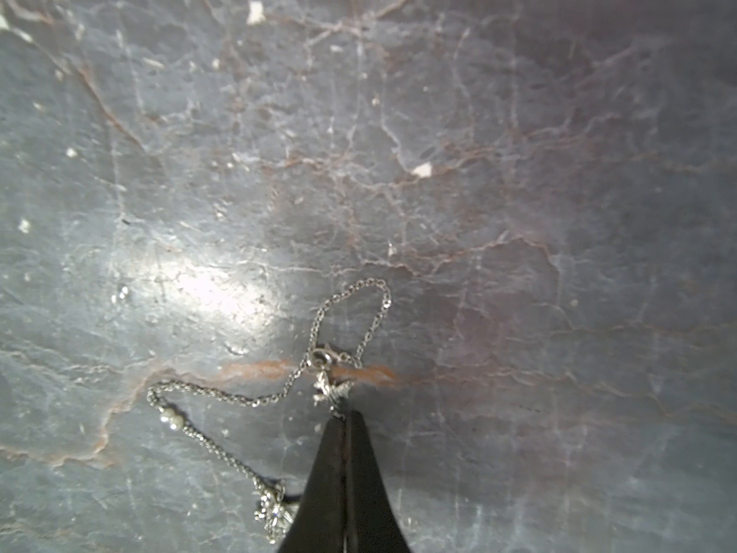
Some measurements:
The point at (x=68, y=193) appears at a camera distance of 8.1cm.
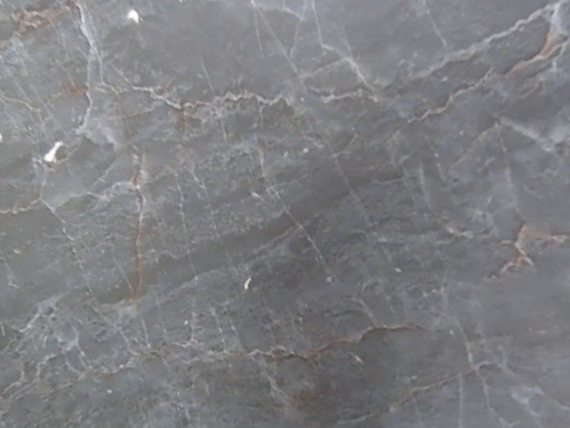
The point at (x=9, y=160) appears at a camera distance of 16.9cm.
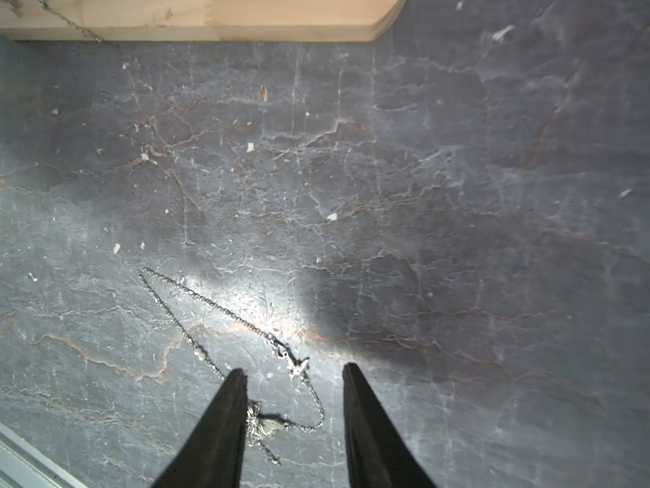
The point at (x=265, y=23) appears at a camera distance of 12.2cm.
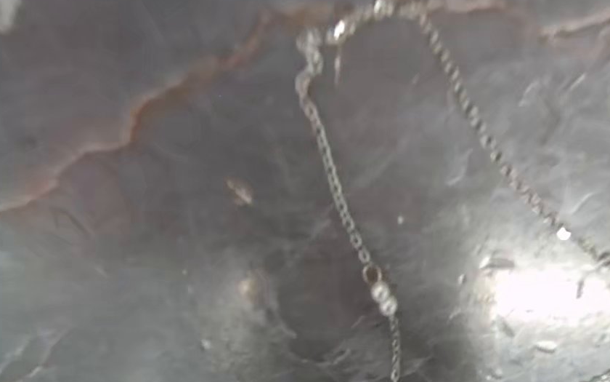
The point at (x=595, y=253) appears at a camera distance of 9.3cm.
